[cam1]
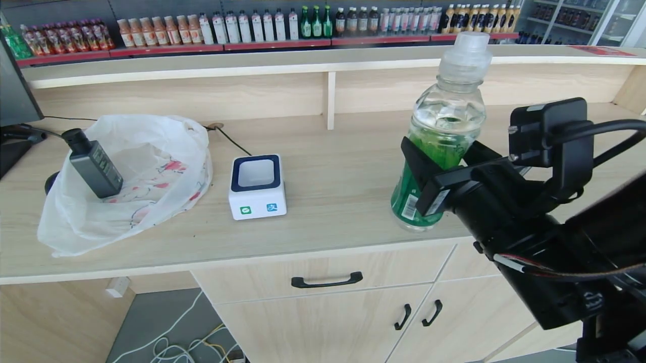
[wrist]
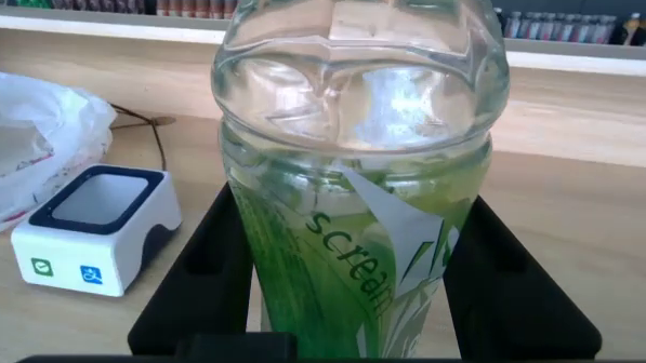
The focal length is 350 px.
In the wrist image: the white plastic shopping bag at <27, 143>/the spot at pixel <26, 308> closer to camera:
spot at pixel <26, 308>
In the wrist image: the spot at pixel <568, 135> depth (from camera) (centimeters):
53
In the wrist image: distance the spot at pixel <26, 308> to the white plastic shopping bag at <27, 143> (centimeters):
34
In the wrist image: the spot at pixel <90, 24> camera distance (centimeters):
53
